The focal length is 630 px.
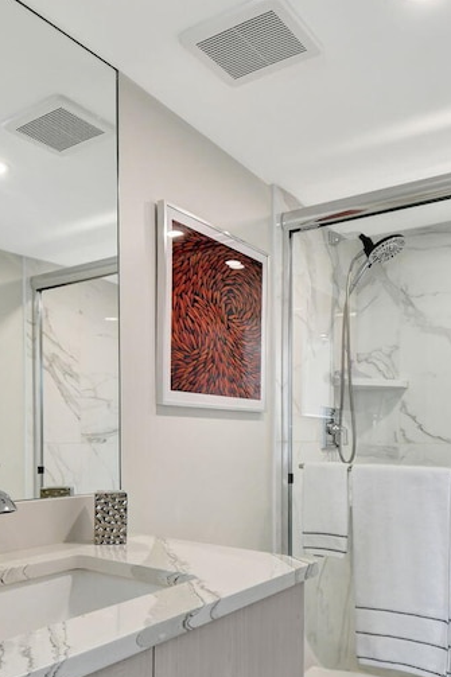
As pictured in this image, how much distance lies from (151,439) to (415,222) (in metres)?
1.14

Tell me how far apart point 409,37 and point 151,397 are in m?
1.12

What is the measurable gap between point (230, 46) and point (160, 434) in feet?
3.34

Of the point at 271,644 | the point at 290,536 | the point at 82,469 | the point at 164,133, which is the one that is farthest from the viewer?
the point at 290,536

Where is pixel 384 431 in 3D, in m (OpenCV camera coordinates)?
(0.53, 0.32, 2.07)

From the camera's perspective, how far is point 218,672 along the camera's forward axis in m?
0.96

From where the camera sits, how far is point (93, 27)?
1581mm

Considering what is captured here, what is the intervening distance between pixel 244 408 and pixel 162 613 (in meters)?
1.31

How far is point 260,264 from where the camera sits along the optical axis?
2.34 m

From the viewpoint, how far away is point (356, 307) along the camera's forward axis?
7.21ft

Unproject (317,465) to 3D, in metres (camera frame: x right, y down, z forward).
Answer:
(0.33, 0.46, 2.22)

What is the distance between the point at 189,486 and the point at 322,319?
2.66ft

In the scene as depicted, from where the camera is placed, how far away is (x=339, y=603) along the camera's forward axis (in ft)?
6.73

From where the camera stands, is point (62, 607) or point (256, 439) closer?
point (62, 607)

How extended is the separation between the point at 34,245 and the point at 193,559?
2.64ft

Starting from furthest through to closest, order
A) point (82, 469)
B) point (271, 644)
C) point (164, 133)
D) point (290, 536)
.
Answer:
point (290, 536)
point (164, 133)
point (82, 469)
point (271, 644)

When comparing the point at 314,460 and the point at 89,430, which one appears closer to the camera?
the point at 89,430

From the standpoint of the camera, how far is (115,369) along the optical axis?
166cm

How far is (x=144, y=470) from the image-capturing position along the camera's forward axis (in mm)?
1716

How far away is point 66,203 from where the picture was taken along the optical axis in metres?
1.59

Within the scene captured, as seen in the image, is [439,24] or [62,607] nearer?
[62,607]

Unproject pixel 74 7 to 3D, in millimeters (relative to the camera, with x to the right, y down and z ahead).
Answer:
(-341, -736, 1517)

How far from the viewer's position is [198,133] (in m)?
2.07
